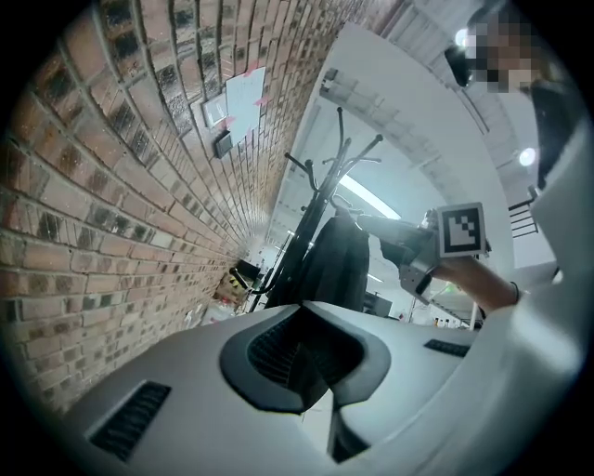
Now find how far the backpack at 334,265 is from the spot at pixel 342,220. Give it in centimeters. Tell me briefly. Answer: Just about 10.1 centimeters.
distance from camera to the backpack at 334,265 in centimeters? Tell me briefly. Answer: The depth is 24.9 centimeters.
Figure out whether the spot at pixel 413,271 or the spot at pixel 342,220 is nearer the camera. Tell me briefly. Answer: That's the spot at pixel 413,271.
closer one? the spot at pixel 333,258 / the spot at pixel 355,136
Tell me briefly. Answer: It looks like the spot at pixel 333,258 is nearer.
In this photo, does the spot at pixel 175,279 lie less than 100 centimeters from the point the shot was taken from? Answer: Yes.
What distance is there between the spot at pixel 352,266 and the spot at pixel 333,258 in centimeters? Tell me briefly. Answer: Around 3.7 centimeters, point to point.
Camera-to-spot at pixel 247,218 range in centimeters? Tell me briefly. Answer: I'd say 142.8 centimeters.
